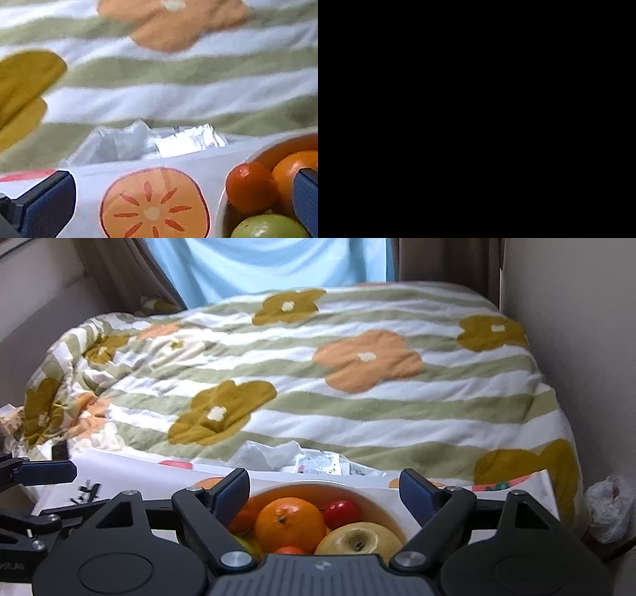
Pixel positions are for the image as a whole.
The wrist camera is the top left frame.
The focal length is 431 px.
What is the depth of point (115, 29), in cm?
77.5
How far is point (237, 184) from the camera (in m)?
0.280
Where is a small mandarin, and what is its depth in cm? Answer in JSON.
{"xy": [250, 188], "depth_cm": 27.8}
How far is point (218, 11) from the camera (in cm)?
83.8
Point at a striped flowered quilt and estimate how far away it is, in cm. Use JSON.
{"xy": [134, 26], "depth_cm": 78.6}
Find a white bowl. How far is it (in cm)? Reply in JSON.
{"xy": [225, 228], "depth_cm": 27.4}
